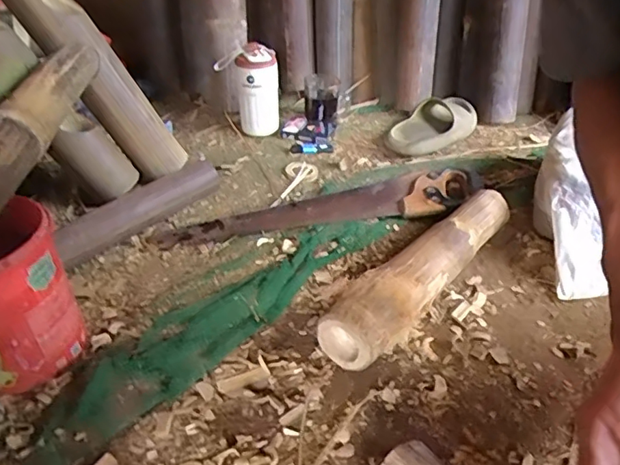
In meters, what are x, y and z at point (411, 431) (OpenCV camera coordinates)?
(0.098, 0.193, 0.518)

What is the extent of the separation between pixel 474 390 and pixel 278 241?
1.079 feet

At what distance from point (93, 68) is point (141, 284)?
1.019 ft

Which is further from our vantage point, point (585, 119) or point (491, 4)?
point (491, 4)

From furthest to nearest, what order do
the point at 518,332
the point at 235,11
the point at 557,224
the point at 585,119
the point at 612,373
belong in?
the point at 235,11, the point at 557,224, the point at 518,332, the point at 585,119, the point at 612,373

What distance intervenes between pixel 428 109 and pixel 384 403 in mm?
708

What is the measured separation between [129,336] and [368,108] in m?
0.740

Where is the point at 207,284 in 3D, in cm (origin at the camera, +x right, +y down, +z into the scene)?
(-12.7, 6.4, 67.9)

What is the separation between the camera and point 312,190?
880 millimetres

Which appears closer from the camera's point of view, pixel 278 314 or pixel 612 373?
pixel 612 373

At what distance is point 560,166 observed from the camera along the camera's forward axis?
2.423ft

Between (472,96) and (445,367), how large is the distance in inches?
28.02

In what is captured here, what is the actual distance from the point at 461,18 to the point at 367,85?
0.774 feet

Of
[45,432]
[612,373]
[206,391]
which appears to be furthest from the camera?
[206,391]

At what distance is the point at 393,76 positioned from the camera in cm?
115.0

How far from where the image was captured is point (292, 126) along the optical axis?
3.518 feet

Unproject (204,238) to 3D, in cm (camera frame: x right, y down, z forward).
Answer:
(-14.8, 0.9, 76.6)

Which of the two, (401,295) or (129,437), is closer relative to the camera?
(129,437)

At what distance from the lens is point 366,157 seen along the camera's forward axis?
38.99 inches

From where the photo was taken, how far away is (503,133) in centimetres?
108.7

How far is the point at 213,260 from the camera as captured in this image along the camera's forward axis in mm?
732

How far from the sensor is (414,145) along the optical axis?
3.220ft

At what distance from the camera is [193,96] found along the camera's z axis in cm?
118.5
